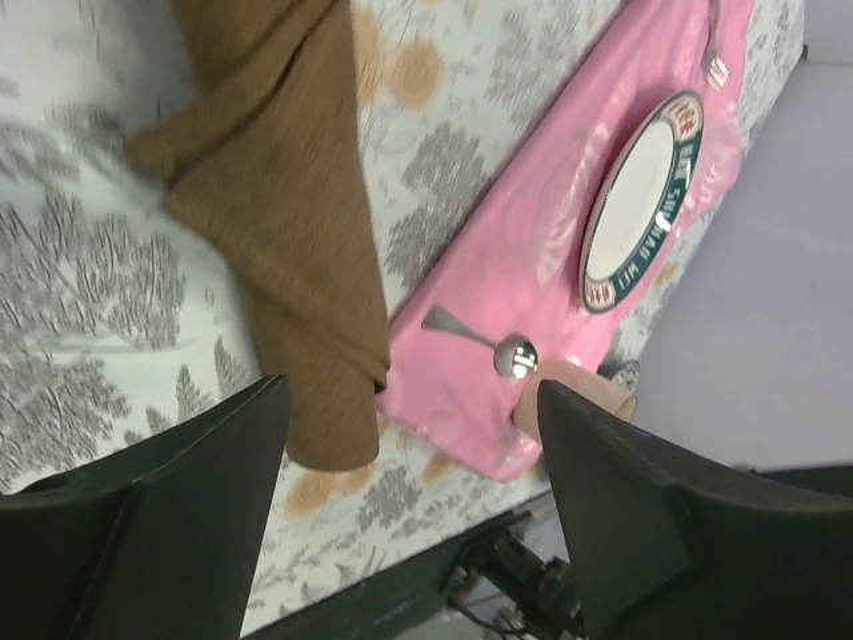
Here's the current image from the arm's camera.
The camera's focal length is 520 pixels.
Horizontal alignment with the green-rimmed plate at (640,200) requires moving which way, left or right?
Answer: Right
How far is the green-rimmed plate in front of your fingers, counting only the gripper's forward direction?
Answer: 31.8 cm
